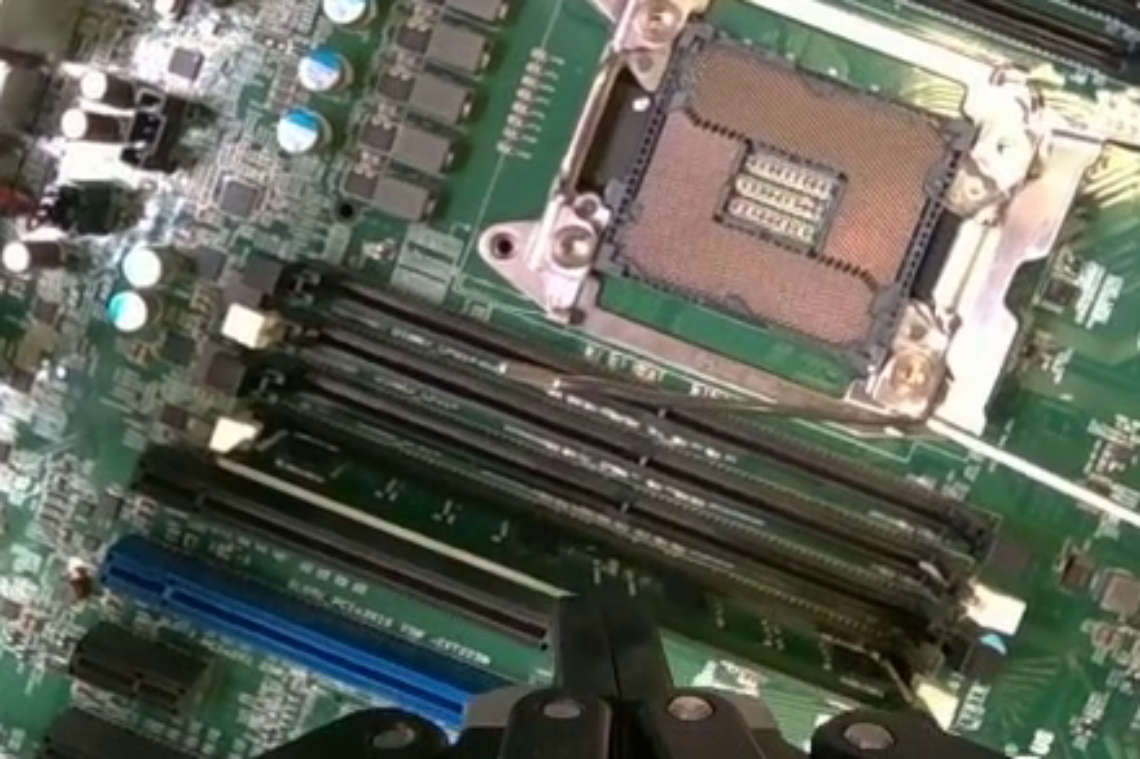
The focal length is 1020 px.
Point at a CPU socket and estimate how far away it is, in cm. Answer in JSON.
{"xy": [858, 224], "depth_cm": 19.8}
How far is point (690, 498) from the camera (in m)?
0.20
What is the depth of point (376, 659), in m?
0.20
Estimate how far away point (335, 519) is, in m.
0.20
